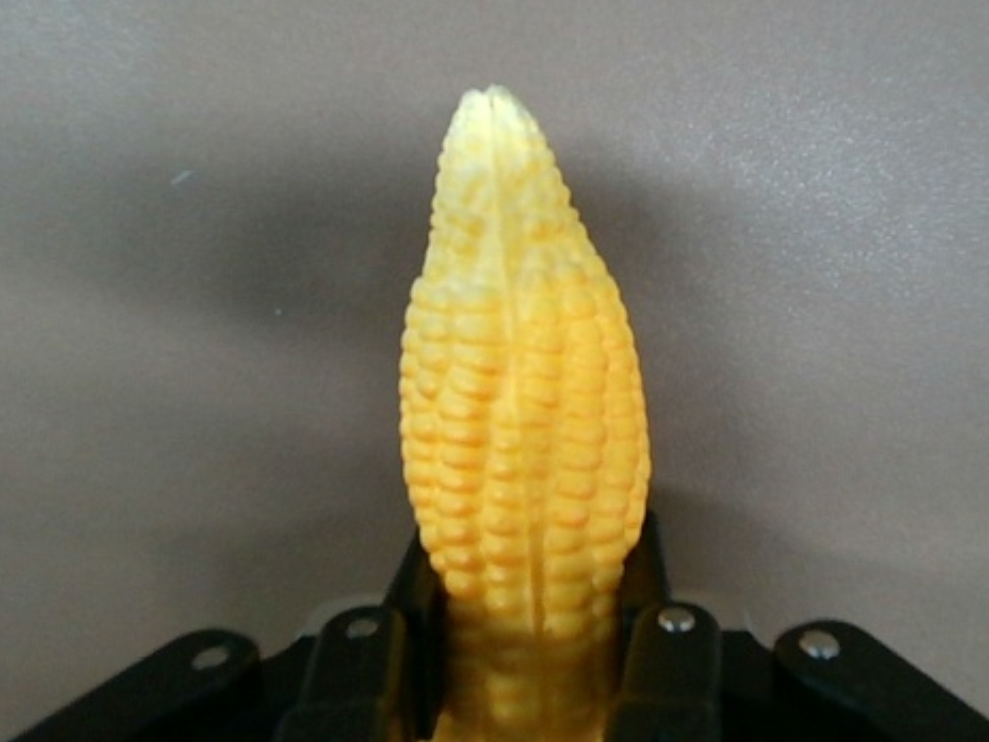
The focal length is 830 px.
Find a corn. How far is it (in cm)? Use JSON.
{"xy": [527, 461], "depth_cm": 12.5}
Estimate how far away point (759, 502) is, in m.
0.163
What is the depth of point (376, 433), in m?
0.166
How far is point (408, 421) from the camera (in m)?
0.131
